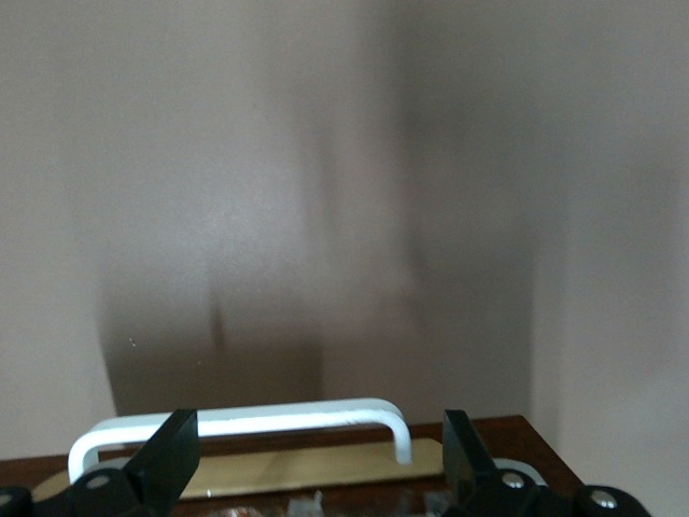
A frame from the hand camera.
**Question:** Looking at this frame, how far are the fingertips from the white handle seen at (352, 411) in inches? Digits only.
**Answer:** 2.0

